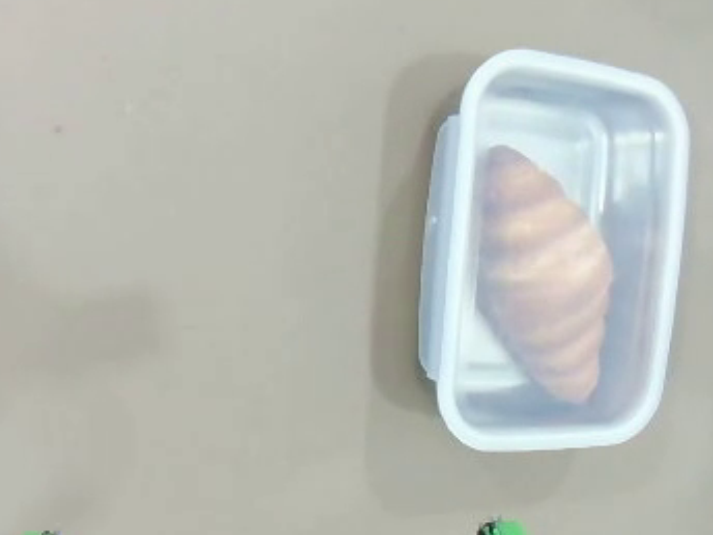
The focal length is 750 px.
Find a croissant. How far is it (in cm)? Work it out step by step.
Location: (548, 270)
Opposite edges: (542, 386), (548, 174)
Size in pixels = sqrt((548 - 542)^2 + (386 - 174)^2) = 212 px
Real size: about 12.2 cm
Depth = focal length * real size / size in pixels = 750 * 12.2 / 212 = 43.2 cm
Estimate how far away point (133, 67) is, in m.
0.349
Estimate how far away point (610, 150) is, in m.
0.402
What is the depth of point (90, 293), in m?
0.367
